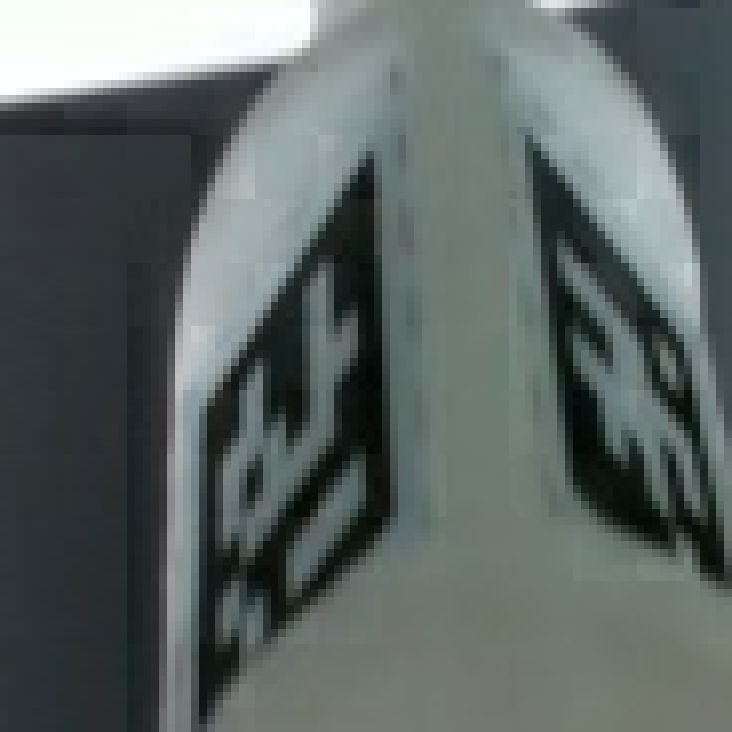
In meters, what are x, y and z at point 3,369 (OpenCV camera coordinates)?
(-0.081, 0.001, 0.289)

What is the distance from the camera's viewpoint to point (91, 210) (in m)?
0.272

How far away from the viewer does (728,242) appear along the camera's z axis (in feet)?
0.939

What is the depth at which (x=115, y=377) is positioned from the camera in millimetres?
293

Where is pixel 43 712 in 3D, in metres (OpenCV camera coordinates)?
(-0.085, 0.052, 0.342)

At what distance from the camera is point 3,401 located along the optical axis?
0.294 m

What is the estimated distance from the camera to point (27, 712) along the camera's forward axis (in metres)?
0.341

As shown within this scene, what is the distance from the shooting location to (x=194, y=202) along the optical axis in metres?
0.273

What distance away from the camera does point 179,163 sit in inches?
10.56

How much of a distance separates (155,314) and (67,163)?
0.097 feet

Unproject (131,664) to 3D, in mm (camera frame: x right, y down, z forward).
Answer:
(-61, 44, 336)

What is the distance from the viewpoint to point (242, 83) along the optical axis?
26.0 cm

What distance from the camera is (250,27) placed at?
0.217 m
